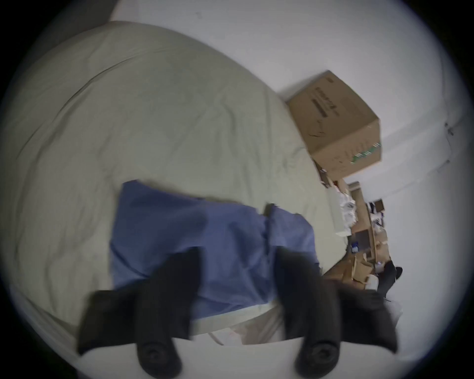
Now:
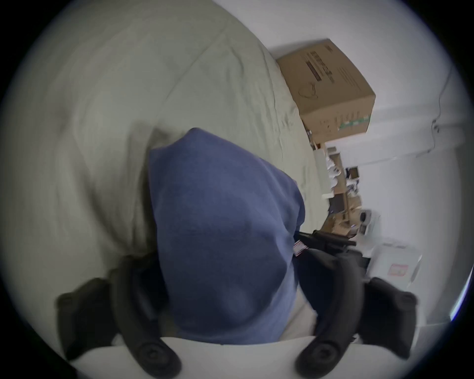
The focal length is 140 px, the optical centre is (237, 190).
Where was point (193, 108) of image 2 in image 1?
[184, 167]
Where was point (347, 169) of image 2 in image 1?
[372, 203]
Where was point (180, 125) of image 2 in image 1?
[173, 179]
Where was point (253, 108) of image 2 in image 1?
[240, 160]
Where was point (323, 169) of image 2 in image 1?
[335, 206]
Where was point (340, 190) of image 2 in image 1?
[364, 226]
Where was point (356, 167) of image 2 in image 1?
[380, 199]
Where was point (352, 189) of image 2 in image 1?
[377, 224]
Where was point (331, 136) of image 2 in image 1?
[346, 171]
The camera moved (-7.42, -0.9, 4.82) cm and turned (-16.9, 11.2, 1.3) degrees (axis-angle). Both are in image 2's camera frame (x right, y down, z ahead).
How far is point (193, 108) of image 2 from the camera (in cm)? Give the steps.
Match in image 1: (184, 167)
Lens distortion: too large to triangulate
Depth ≈ 11.1 cm
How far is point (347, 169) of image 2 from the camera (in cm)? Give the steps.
Match in image 1: (372, 203)
Lens distortion: too large to triangulate
Depth ≈ 210.8 cm
